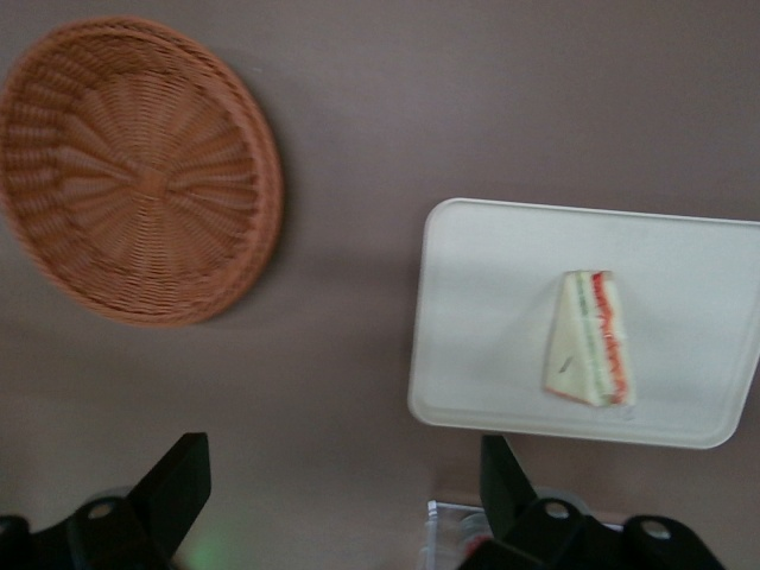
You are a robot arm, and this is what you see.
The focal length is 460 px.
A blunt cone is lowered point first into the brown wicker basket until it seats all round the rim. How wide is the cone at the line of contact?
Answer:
266 mm
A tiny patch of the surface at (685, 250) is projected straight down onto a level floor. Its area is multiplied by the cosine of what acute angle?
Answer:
1 degree
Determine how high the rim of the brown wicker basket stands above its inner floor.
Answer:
46 mm
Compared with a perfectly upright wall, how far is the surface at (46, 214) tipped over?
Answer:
34 degrees
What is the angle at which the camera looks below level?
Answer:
75 degrees
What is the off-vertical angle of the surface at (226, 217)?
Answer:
87 degrees
